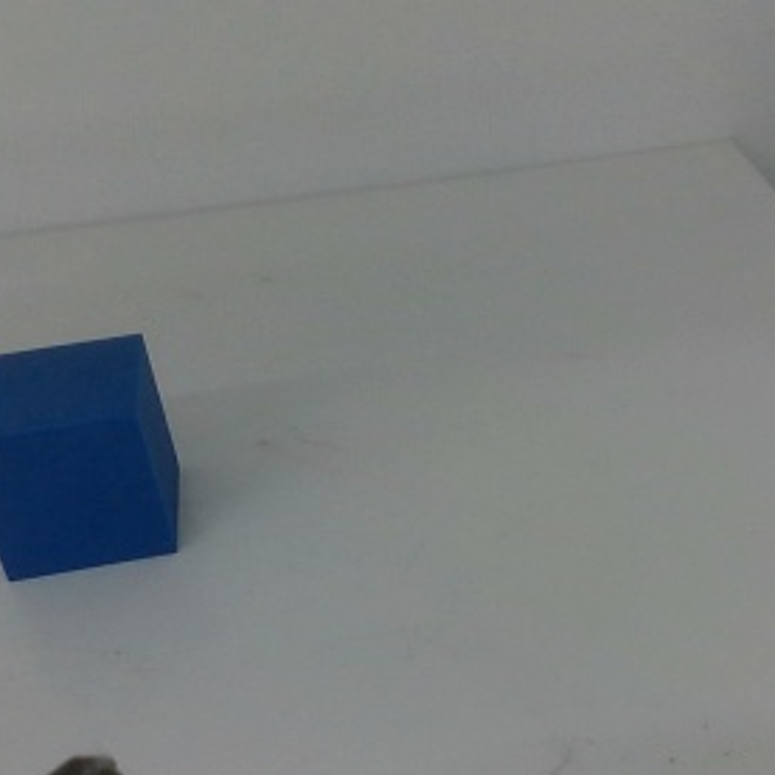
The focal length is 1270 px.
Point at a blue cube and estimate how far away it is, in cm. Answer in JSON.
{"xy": [68, 453], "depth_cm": 36.2}
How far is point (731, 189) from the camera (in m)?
0.583
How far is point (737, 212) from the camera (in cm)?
56.1
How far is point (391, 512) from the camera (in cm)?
39.8
